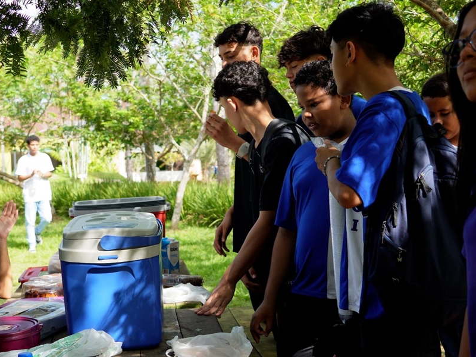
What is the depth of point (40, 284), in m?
3.646
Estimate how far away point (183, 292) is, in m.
3.574
